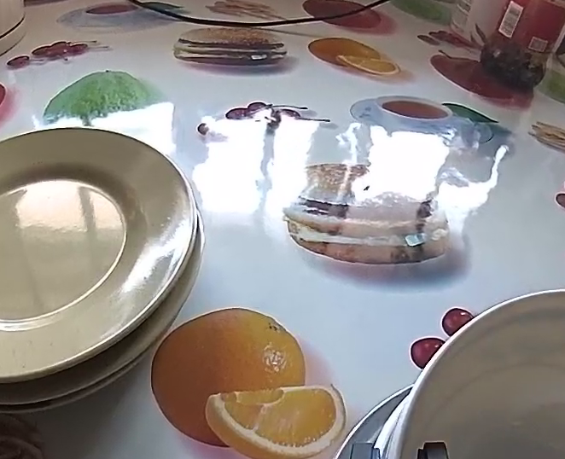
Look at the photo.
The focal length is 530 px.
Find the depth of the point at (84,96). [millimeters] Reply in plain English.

The camera is 352 millimetres from the point at (84,96).

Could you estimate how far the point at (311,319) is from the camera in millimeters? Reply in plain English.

Maybe 235 millimetres.

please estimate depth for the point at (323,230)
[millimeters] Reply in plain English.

Around 277 millimetres.

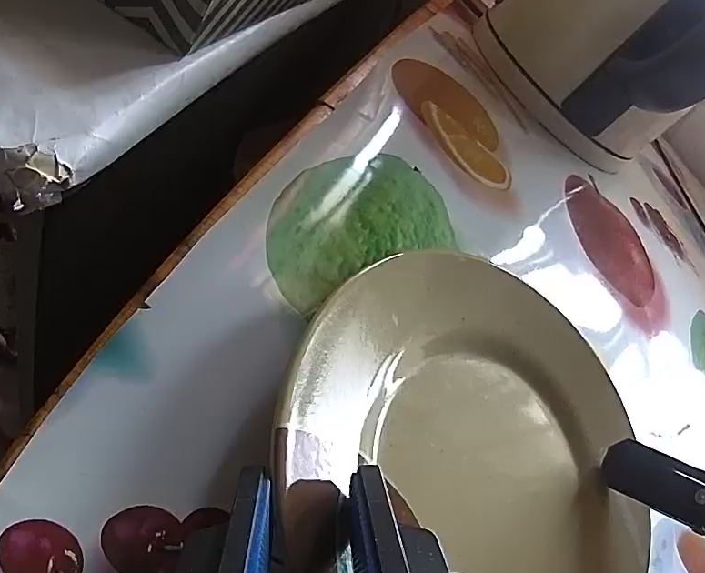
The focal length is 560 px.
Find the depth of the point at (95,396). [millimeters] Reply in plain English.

The camera is 118 millimetres from the point at (95,396).

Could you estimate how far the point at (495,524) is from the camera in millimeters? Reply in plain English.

Maybe 148 millimetres.

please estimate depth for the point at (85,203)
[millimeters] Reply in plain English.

Around 212 millimetres.

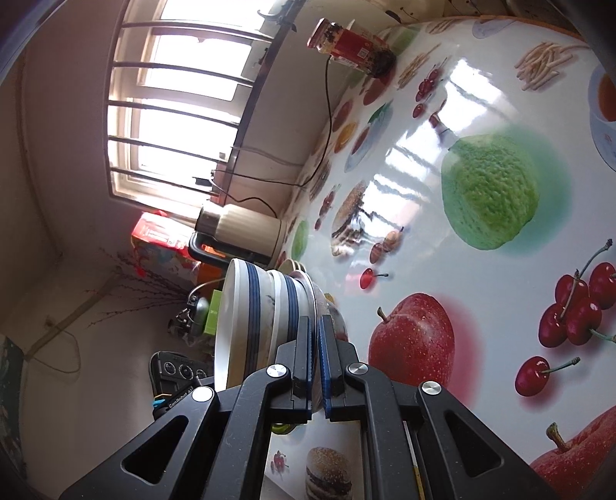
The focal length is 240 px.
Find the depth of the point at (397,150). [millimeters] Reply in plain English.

The camera is 217 millimetres from the point at (397,150).

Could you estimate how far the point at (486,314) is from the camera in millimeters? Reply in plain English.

Maybe 96 millimetres.

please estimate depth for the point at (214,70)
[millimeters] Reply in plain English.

Around 452 millimetres.

